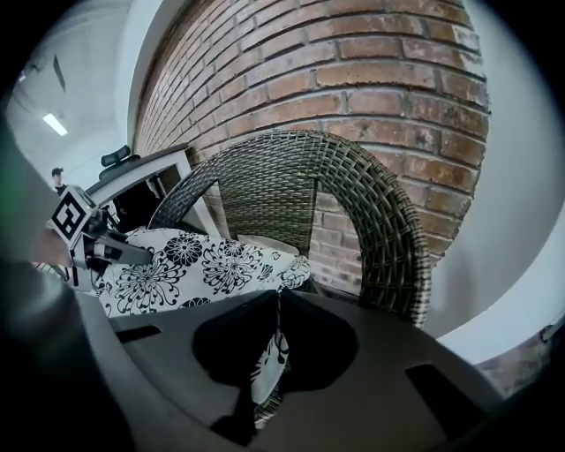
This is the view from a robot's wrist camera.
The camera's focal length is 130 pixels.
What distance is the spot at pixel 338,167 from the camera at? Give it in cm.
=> The depth is 18 cm.
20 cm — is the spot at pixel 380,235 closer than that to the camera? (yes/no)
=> Yes.
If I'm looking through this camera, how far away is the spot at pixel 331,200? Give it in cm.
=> The depth is 34 cm.
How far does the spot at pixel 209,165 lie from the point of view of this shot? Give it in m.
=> 0.34 m, roughly.
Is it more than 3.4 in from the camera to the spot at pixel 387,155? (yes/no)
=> Yes.
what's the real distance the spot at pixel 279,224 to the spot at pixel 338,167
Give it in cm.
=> I'd say 19 cm.
